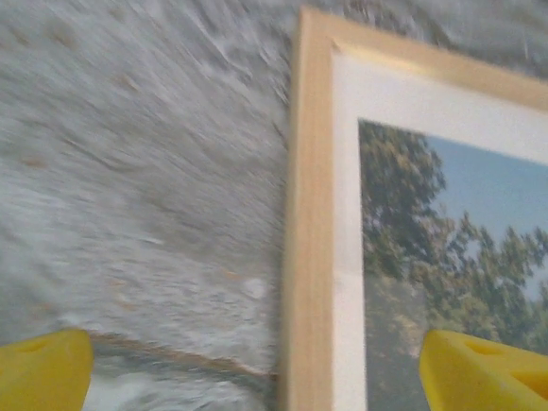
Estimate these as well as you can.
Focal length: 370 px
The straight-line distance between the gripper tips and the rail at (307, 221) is 0.113 metres.
